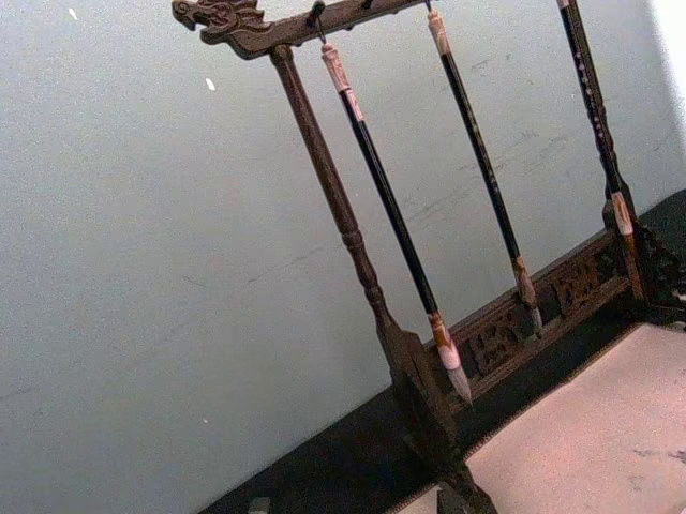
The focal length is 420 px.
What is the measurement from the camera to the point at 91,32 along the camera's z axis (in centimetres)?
32.3

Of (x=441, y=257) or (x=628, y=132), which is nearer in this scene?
(x=441, y=257)

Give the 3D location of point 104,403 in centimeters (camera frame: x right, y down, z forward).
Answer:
(-22.2, 14.1, 38.7)

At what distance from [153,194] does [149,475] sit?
11.01 inches

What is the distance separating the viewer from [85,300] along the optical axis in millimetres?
363

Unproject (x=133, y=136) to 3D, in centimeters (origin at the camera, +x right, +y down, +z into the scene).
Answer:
(-17.5, -9.5, 34.8)

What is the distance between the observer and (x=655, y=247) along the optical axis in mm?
326

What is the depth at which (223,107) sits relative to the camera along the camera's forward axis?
36.7 centimetres

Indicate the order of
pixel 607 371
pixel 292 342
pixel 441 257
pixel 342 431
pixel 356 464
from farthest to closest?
pixel 441 257 > pixel 292 342 > pixel 342 431 > pixel 356 464 > pixel 607 371

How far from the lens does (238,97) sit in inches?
14.54

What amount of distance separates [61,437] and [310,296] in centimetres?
26.0

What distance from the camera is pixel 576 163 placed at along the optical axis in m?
0.514

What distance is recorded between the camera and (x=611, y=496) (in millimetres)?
205

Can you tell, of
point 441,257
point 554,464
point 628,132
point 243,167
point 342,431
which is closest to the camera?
point 554,464

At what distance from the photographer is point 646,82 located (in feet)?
1.719

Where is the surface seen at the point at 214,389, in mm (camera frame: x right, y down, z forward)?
(-130, 139, 420)

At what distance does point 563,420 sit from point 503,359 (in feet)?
0.173

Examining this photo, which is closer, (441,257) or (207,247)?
(207,247)

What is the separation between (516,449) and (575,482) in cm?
3.5

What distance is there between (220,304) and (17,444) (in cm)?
21.1

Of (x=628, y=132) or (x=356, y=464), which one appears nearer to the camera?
(x=356, y=464)

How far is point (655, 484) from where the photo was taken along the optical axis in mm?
205

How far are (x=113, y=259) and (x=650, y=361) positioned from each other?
409mm
